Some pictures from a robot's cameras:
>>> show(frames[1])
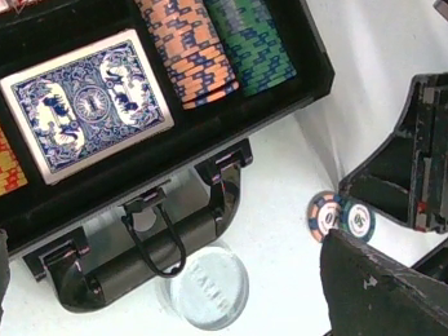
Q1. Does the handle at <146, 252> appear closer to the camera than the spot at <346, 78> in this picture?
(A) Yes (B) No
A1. (A) Yes

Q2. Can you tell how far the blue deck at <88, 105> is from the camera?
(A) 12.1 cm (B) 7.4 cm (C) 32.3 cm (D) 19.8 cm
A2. (C) 32.3 cm

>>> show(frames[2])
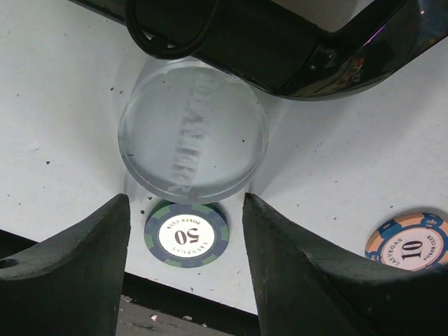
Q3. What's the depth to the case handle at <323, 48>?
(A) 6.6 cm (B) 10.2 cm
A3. (B) 10.2 cm

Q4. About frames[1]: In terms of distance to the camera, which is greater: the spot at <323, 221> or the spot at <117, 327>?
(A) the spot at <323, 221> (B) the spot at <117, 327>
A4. (A) the spot at <323, 221>

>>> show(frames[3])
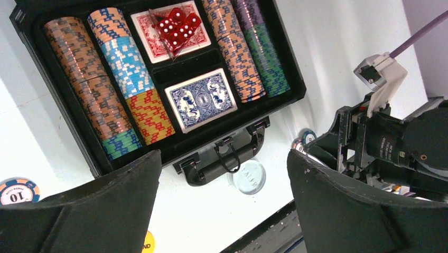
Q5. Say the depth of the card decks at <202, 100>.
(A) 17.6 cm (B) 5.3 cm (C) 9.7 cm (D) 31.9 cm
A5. (D) 31.9 cm

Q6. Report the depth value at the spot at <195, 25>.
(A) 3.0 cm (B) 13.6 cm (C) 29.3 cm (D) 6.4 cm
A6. (C) 29.3 cm

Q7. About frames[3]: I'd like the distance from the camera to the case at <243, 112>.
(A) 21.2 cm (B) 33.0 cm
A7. (B) 33.0 cm

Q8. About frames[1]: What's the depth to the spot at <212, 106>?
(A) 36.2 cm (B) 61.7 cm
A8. (A) 36.2 cm

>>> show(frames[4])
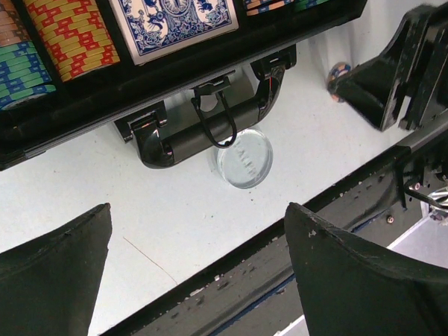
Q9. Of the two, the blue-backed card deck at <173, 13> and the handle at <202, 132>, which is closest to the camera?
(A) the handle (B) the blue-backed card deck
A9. (B) the blue-backed card deck

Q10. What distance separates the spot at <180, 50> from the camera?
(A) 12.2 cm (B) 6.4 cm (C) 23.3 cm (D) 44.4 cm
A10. (C) 23.3 cm

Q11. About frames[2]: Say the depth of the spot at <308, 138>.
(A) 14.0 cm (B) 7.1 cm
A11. (A) 14.0 cm

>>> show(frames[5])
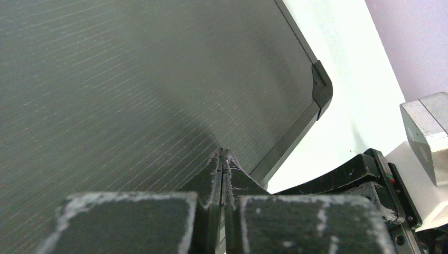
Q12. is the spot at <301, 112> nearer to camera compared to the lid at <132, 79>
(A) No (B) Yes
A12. (A) No

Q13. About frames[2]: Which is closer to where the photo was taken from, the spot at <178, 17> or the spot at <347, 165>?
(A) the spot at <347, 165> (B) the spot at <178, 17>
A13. (B) the spot at <178, 17>

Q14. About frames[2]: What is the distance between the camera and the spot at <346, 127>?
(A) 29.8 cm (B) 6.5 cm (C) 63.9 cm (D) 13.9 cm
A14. (D) 13.9 cm

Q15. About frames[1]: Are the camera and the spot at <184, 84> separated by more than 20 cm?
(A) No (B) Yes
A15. (B) Yes

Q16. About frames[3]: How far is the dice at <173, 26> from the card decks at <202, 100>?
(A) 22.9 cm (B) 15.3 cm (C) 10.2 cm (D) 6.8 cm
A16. (C) 10.2 cm

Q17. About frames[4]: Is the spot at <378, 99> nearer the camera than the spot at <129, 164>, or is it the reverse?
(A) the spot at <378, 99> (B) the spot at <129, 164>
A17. (B) the spot at <129, 164>

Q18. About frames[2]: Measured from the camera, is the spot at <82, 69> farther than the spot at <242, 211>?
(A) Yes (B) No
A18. (B) No

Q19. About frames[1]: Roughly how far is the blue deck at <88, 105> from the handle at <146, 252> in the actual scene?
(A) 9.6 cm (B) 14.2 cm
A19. (A) 9.6 cm

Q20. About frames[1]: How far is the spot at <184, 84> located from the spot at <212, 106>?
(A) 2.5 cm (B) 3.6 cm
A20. (A) 2.5 cm

